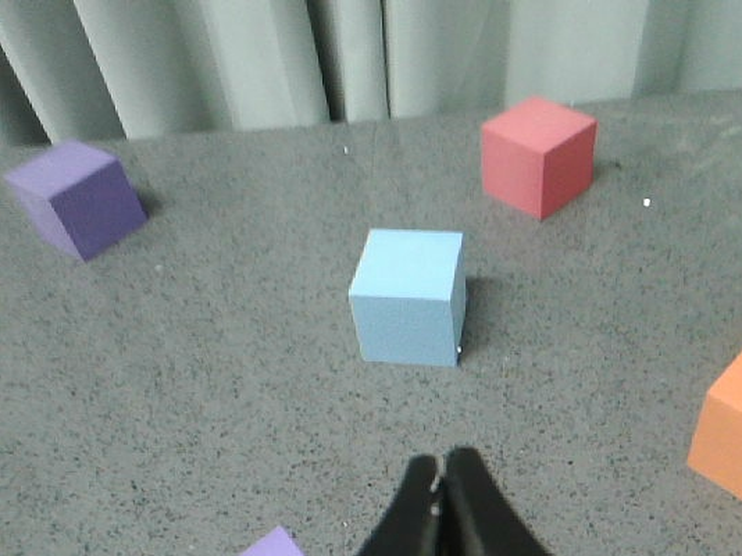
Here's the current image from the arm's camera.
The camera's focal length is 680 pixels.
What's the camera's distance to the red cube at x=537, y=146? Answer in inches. 19.0in
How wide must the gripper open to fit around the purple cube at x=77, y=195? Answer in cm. 8.0cm
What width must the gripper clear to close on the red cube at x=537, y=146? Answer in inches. 3.3in
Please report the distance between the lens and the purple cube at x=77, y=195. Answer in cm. 49.7cm
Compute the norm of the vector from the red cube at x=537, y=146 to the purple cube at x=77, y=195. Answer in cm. 33.2cm
